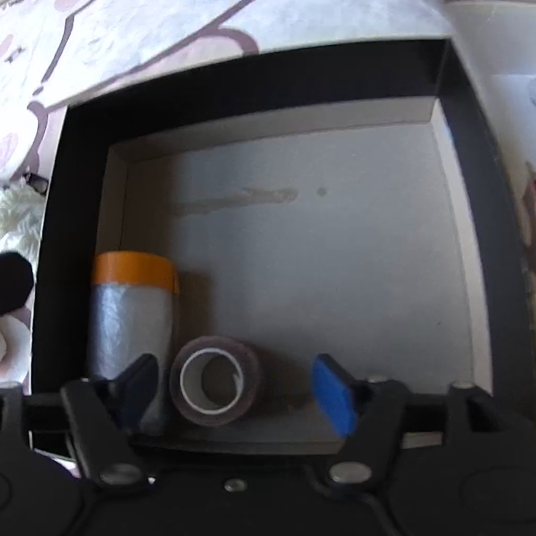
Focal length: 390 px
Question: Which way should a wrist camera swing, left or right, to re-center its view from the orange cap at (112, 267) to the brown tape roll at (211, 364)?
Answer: right

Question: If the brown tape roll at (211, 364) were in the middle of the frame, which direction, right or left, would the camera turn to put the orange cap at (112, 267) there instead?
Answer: left

